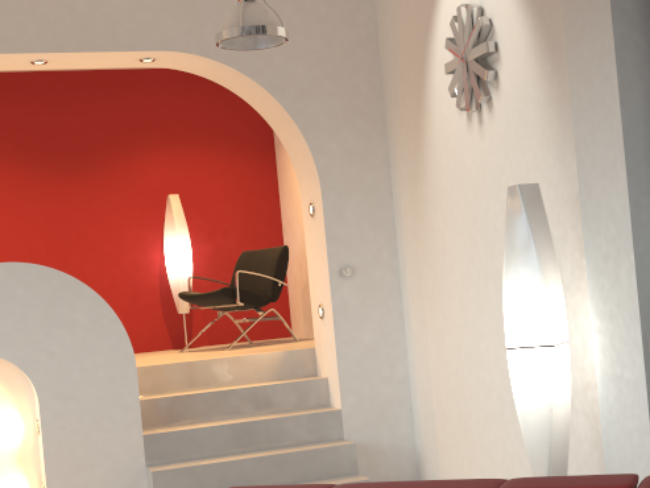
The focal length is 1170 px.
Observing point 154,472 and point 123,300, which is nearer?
point 154,472

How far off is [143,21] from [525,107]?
2.77m

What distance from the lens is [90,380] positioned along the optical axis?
23.9 feet

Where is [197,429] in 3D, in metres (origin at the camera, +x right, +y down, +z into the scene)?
(-0.81, 1.17, 7.44)

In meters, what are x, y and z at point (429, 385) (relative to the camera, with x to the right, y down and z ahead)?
(0.68, 0.92, 7.53)

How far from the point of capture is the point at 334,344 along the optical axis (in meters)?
7.76

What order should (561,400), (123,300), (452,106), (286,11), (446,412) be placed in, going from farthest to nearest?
1. (123,300)
2. (286,11)
3. (446,412)
4. (452,106)
5. (561,400)

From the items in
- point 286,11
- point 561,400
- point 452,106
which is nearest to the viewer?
point 561,400

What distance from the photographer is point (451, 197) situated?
22.8 feet

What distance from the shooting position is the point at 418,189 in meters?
7.45

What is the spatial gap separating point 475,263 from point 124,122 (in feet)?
15.5

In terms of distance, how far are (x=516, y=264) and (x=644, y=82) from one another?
978 millimetres

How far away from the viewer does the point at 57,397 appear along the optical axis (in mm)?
7213

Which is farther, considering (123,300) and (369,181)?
(123,300)

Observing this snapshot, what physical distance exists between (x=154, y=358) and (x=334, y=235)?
2.06 metres

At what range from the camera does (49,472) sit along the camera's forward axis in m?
7.17

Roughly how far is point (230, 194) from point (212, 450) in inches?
144

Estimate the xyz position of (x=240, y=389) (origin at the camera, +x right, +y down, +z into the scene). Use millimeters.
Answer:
(-557, 968, 7787)

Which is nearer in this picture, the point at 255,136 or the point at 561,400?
the point at 561,400

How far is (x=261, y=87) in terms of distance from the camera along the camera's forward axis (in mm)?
7719

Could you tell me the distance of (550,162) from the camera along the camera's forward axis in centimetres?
572

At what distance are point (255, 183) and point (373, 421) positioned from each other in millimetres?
3568

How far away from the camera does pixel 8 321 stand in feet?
23.5
